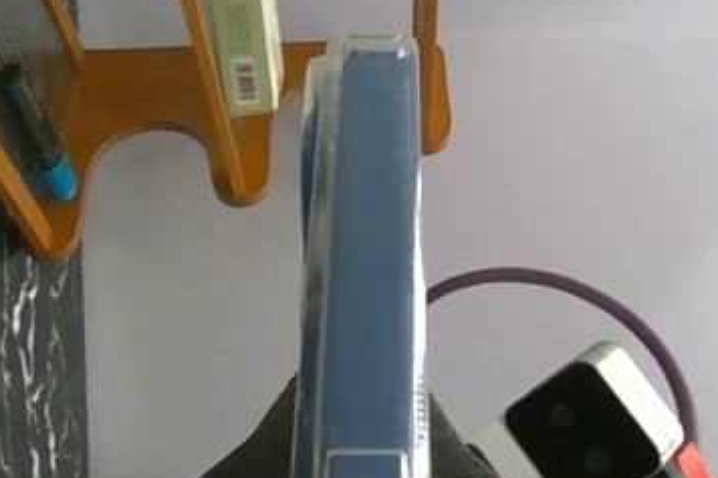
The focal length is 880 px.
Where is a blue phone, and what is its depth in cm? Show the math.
Pixel: (357, 452)
Edges: (297, 399), (424, 399)
Span in the image = 424 - 297 = 127 px
Actual span ≈ 1.0 cm
Distance = focal length * actual span / span in the image = 880 * 1.0 / 127 = 6.9 cm
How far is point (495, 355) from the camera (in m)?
0.78
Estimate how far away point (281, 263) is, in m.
0.78
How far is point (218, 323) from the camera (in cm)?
78.2
